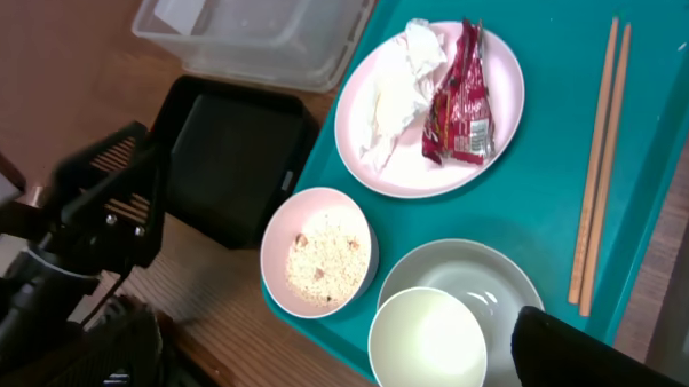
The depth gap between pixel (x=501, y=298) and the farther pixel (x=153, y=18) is 0.24 meters.
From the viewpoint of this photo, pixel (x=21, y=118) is 0.70 meters away.
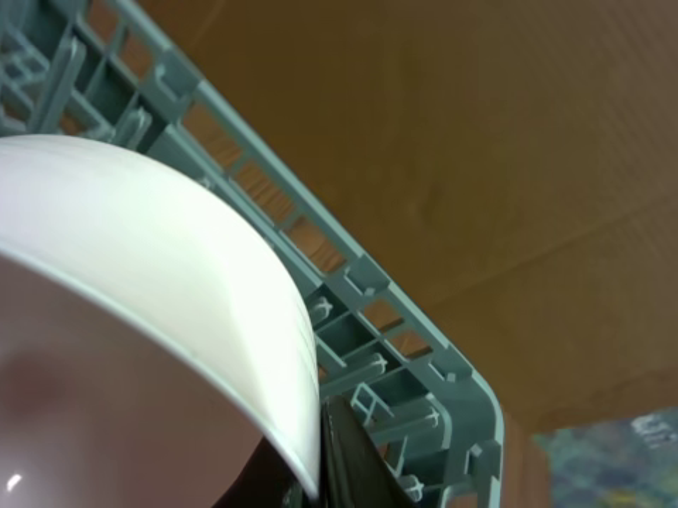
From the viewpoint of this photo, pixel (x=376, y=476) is 0.06 meters away.
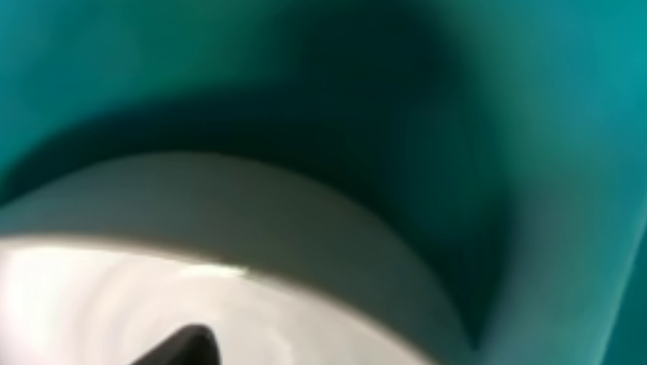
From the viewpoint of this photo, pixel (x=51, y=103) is 0.15 meters away.
